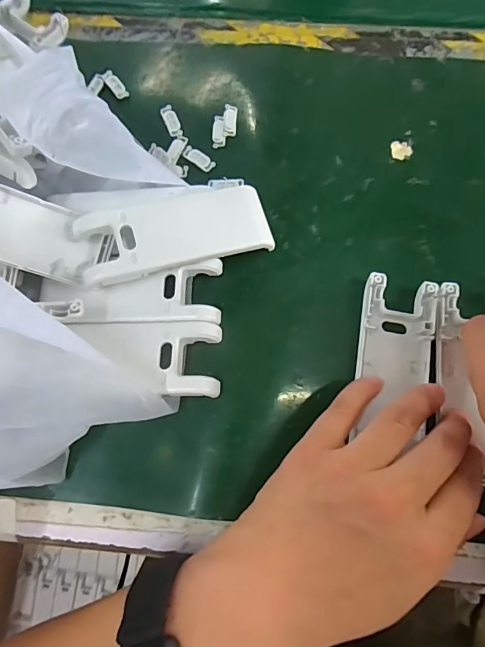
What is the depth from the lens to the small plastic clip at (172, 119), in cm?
27.6
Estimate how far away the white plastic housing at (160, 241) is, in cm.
23.4
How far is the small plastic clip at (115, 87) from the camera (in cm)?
28.5
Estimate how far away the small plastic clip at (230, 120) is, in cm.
27.1
